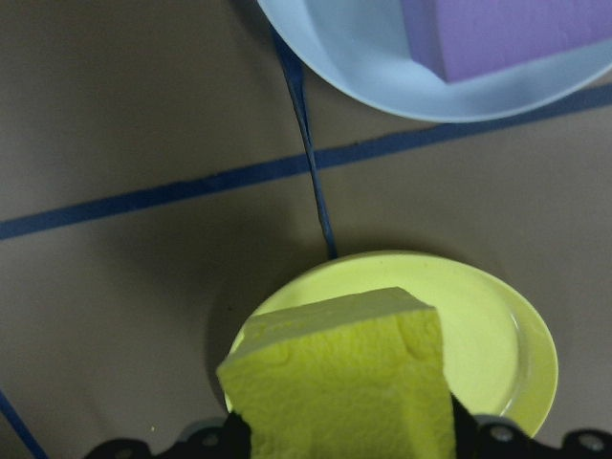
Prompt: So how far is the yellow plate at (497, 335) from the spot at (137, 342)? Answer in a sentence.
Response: Going straight from the yellow plate at (497, 335) to the spot at (137, 342) covers 22.2 cm.

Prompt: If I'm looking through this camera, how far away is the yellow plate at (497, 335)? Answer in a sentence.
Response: In camera coordinates, the yellow plate at (497, 335) has a depth of 26.5 cm.

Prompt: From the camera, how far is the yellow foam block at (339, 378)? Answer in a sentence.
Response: The image puts the yellow foam block at (339, 378) at a depth of 12.5 cm.

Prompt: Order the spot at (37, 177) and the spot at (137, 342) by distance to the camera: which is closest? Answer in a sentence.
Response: Of the spot at (37, 177) and the spot at (137, 342), the shallower in depth is the spot at (37, 177).

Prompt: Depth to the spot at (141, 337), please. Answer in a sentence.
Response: From the lens, the spot at (141, 337) is about 27.6 cm away.

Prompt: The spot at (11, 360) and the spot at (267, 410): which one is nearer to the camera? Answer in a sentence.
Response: Between the spot at (11, 360) and the spot at (267, 410), the one more in the foreground is the spot at (267, 410).

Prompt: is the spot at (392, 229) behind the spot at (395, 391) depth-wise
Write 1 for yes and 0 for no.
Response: 1

